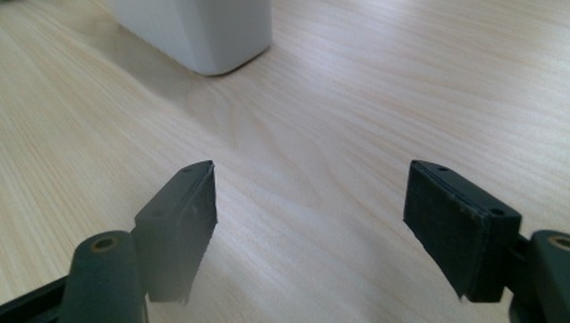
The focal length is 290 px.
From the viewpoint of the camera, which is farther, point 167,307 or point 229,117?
point 229,117

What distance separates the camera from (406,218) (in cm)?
9.7

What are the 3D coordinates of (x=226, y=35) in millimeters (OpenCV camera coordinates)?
(-36, -77, 179)

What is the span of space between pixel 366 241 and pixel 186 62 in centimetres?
15.9

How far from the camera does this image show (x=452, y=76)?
0.628 feet

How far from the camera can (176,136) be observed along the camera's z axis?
168 mm

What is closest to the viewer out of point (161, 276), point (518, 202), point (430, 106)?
point (161, 276)

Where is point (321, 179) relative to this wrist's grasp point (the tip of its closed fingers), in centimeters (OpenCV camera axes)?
(1.0, 0.3, 3.4)

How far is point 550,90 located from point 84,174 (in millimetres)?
276

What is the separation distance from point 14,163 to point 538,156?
0.917 ft

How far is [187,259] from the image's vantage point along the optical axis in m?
0.072

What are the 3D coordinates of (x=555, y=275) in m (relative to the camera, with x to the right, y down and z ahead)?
(0.049, 0.021, 0.052)

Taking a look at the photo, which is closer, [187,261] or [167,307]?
[187,261]

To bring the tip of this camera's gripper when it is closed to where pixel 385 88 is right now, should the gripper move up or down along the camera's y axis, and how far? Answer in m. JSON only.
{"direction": "up", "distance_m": 0.053}

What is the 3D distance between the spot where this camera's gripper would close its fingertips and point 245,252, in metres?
0.043

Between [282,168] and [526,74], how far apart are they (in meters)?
0.174

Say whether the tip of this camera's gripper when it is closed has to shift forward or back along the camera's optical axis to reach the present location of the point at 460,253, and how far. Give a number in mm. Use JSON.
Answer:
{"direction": "back", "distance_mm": 40}

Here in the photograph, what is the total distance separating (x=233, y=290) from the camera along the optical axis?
0.380 ft

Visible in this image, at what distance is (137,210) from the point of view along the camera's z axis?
0.140 metres

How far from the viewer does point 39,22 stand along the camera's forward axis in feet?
0.856

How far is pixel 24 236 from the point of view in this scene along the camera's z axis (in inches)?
5.23

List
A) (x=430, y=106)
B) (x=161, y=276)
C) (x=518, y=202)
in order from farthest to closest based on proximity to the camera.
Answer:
(x=430, y=106)
(x=518, y=202)
(x=161, y=276)

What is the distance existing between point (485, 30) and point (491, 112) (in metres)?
0.097

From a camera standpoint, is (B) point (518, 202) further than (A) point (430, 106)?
No

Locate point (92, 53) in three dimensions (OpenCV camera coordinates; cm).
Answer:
(-14.9, -8.4, 22.5)

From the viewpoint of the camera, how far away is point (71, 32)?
246 mm

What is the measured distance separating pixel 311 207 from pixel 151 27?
0.541 feet
